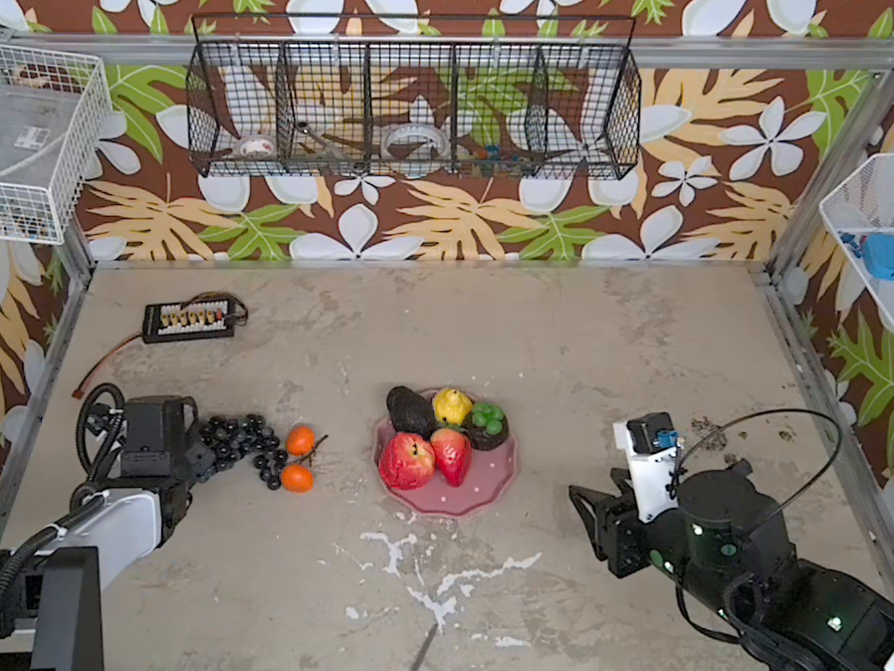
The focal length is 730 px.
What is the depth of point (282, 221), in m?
1.192
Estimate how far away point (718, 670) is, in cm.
83.4
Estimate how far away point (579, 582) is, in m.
0.893
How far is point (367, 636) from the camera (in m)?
0.856
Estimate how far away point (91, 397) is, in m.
0.774
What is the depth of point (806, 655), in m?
0.509
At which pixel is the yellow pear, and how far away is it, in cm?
(453, 406), 98.6 cm
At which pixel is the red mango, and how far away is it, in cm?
(452, 451), 93.5 cm
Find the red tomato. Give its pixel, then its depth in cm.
(404, 460), 90.7 cm
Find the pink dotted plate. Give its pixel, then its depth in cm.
(491, 472), 97.0 cm
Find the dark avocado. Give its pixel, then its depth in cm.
(407, 412), 97.4 cm
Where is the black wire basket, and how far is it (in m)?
(329, 97), 0.997 m
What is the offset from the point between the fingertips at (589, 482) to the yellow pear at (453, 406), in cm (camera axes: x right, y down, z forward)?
-12.2, -5.6, 23.5
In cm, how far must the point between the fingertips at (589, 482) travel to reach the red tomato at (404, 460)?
24.4
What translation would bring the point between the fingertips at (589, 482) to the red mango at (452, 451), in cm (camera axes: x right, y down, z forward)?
-12.7, -0.3, 18.4
